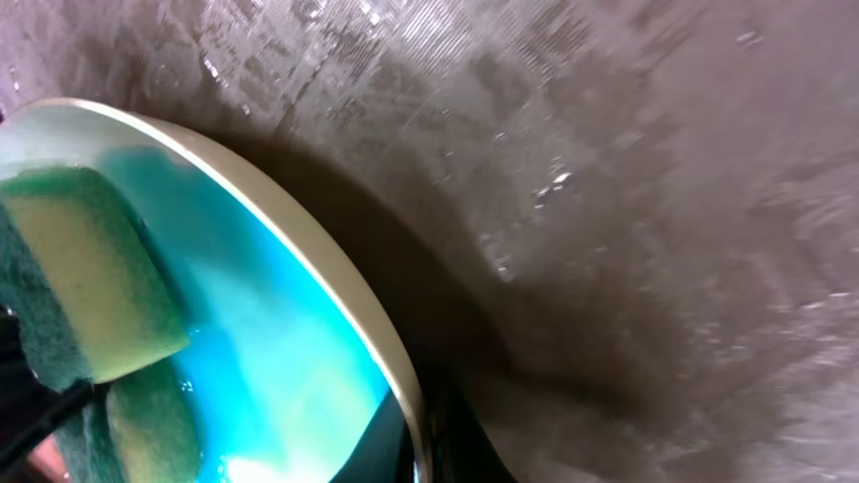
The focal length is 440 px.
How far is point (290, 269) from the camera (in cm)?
10.0
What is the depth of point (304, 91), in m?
0.087
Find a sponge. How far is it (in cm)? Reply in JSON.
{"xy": [114, 330], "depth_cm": 12.1}
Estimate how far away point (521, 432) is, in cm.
8.8
